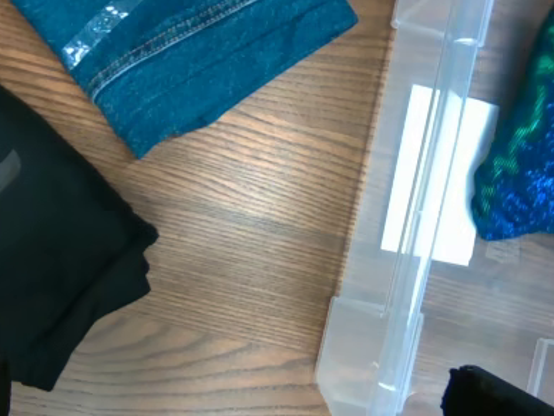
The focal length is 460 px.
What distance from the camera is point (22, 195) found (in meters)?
0.265

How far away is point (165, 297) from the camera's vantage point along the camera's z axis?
0.322m

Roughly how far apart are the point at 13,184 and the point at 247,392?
0.701 ft

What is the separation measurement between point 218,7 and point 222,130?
0.082m

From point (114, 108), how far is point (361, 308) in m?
0.203

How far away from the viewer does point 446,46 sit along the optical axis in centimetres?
22.6

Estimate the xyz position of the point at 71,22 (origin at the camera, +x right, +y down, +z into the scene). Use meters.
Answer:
(-0.126, -0.114, 0.274)

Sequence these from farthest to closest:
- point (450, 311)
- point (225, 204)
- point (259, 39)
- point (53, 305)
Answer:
point (450, 311) → point (225, 204) → point (259, 39) → point (53, 305)

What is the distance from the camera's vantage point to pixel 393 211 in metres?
0.299

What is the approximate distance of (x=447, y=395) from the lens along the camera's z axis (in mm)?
98

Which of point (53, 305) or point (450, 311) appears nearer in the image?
point (53, 305)

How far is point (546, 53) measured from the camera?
13.19 inches

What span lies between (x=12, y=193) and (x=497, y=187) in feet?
1.064

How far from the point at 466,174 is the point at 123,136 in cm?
25.2

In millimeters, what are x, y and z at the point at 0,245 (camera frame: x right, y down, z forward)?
(-167, 23, 263)

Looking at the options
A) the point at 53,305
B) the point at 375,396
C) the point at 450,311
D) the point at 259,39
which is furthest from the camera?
the point at 450,311

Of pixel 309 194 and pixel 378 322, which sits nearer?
pixel 378 322

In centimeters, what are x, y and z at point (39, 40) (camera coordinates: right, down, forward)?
(-16.3, -11.5, 30.4)

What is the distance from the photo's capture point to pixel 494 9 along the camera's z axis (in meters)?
0.367

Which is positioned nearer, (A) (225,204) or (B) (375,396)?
(B) (375,396)

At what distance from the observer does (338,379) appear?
32.3cm

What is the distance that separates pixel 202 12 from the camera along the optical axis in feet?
0.928

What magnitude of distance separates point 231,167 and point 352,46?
0.127 m
